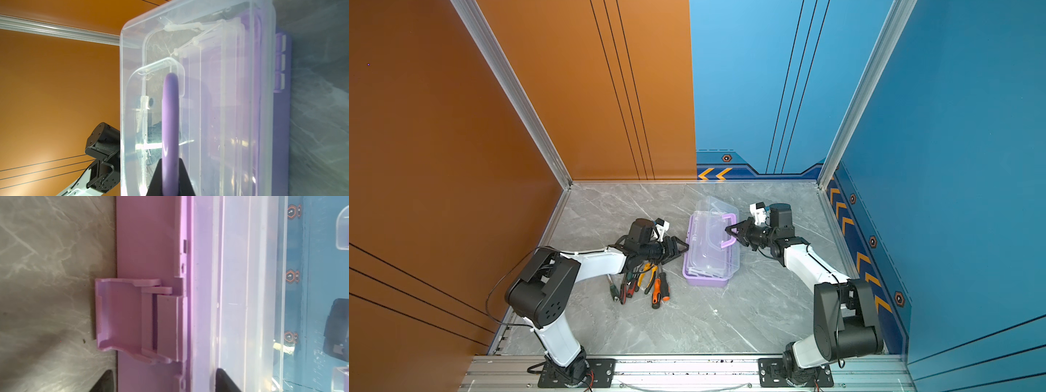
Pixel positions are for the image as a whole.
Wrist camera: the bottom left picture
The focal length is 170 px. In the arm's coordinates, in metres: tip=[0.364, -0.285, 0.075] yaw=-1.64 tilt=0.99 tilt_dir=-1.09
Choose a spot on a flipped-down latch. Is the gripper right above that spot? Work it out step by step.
Flipped-down latch: pixel (119, 314)
Where the gripper would land: (162, 380)
Gap right in the image: about 0.002 m
Gap up in the image: about 0.029 m
Image right, in the arm's axes = (cos(yaw), sin(yaw)) = (cos(-1.64), sin(-1.64)) = (-0.069, -0.998)
Image up, in the arm's axes = (-sin(yaw), cos(yaw)) = (0.998, -0.069)
Move = gap right * image right + gap up * image up = 0.002 * (-0.069, -0.998) + 0.029 * (0.998, -0.069) = (0.029, -0.004) m
Target = tip + move = (0.364, -0.285) + (0.029, -0.004) = (0.393, -0.289) m
Distance to move = sqrt(0.029^2 + (-0.004)^2) = 0.029 m
Lined up (within 0.02 m)? 0.029 >= 0.02, so no
